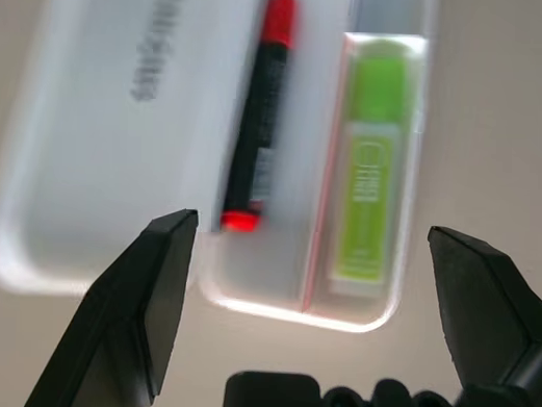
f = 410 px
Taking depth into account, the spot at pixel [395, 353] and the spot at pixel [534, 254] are 7 cm apart.
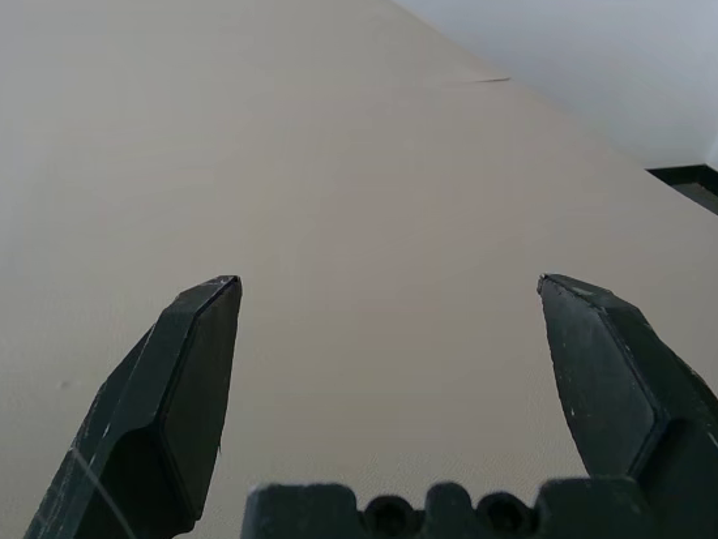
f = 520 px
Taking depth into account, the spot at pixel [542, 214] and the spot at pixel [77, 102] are 36 cm apart.
